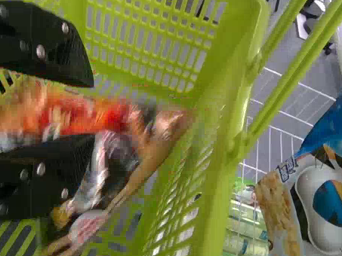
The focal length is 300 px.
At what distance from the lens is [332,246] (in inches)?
12.73

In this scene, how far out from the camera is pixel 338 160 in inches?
13.98

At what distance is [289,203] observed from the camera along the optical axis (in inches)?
15.48

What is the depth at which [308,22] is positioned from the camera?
2.343 meters

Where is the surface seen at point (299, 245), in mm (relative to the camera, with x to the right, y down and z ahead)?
(157, 144, 360)

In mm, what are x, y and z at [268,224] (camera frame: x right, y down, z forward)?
(143, 141, 431)

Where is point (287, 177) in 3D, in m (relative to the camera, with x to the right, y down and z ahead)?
(0.162, 0.070, 0.406)

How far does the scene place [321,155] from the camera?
376 mm

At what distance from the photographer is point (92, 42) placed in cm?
40.1

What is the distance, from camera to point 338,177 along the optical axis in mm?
347

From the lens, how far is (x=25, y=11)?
13.1cm

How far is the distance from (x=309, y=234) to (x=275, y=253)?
67mm

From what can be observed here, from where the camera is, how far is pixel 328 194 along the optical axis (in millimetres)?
349
